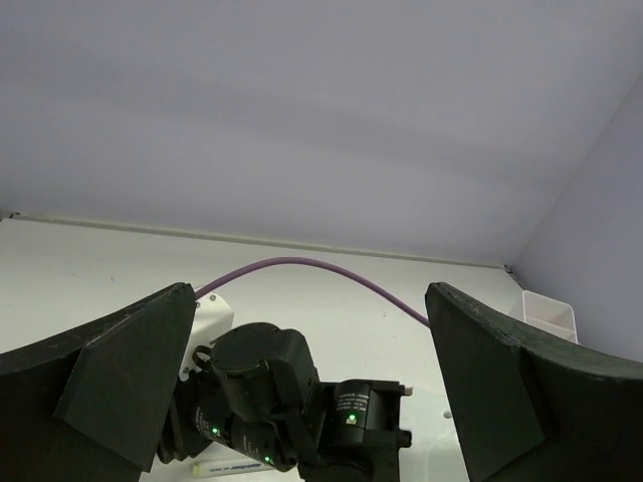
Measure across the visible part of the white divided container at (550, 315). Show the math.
Physical size ~ 10.6 cm
Edges: (518, 302), (575, 325)
Apparent size = sqrt((575 - 518)**2 + (325 - 302)**2) = 61 px
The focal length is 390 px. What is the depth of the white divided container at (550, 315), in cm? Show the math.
Distance from the camera = focal length * physical size / apparent size = 390 * 10.6 / 61 = 67.8 cm
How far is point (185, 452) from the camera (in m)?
0.362
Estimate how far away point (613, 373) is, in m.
0.061
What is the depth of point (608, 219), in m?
0.875
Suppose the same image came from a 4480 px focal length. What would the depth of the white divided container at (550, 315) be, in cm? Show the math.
Distance from the camera = focal length * physical size / apparent size = 4480 * 10.6 / 61 = 778.5 cm
